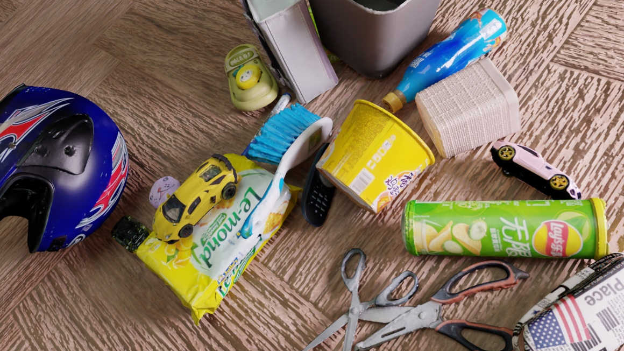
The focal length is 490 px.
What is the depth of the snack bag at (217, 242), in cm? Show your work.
Edge pixels: (300, 188), (195, 324)
Physical size ≈ 26.1 cm
Size in pixels = √((300 - 195)² + (324 - 188)²) = 172 px
Depth = focal length × physical size / size in pixels = 490 × 26.1 / 172 = 74.4 cm
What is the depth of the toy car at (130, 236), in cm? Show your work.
Edge pixels: (116, 222), (142, 243)
Physical size ≈ 5.5 cm
Size in pixels = √((142 - 116)² + (243 - 222)²) = 33 px
Depth = focal length × physical size / size in pixels = 490 × 5.5 / 33 = 81.7 cm
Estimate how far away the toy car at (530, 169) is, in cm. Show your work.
Edge pixels: (490, 149), (581, 194)
Physical size ≈ 12.9 cm
Size in pixels = √((581 - 490)² + (194 - 149)²) = 102 px
Depth = focal length × physical size / size in pixels = 490 × 12.9 / 102 = 62.0 cm
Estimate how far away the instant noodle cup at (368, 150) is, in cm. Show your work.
Edge pixels: (354, 101), (431, 165)
Physical size ≈ 13.9 cm
Size in pixels = √((431 - 354)² + (165 - 101)²) = 100 px
Depth = focal length × physical size / size in pixels = 490 × 13.9 / 100 = 68.1 cm
